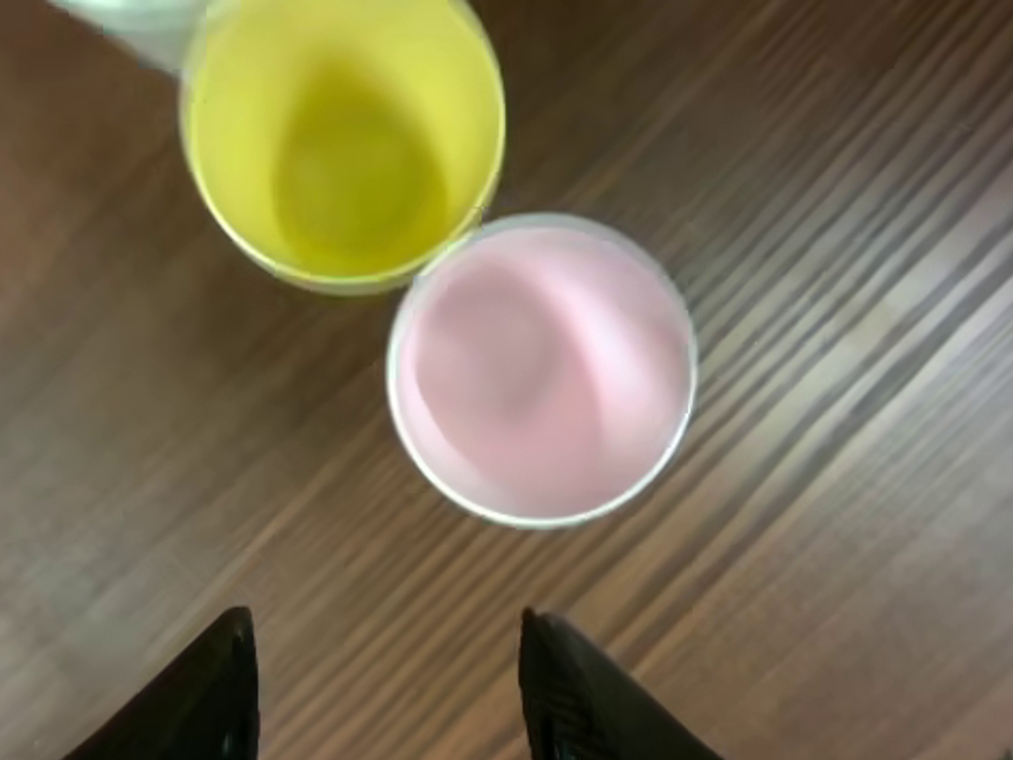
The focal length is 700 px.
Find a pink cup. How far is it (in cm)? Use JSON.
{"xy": [545, 334], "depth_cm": 25.5}
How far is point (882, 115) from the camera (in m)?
0.254
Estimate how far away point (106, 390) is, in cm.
25.2
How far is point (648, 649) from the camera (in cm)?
27.3
